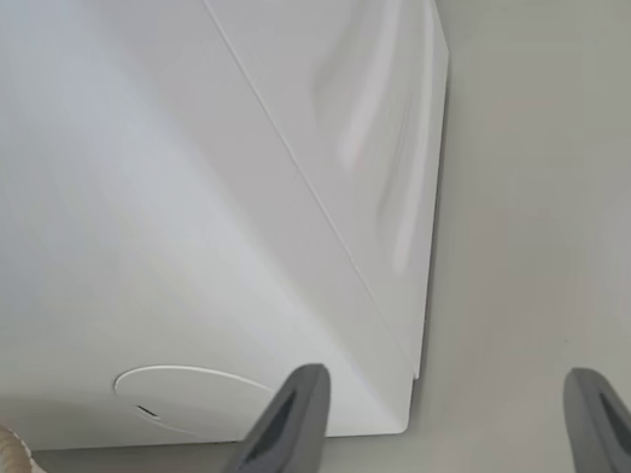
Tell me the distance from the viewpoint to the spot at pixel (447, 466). 36.4 cm
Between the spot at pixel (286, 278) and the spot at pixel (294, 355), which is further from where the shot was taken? the spot at pixel (294, 355)
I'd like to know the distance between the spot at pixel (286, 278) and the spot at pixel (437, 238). 25.2 cm
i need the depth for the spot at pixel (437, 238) 49.6 cm
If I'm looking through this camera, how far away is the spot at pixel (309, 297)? 28.6 cm
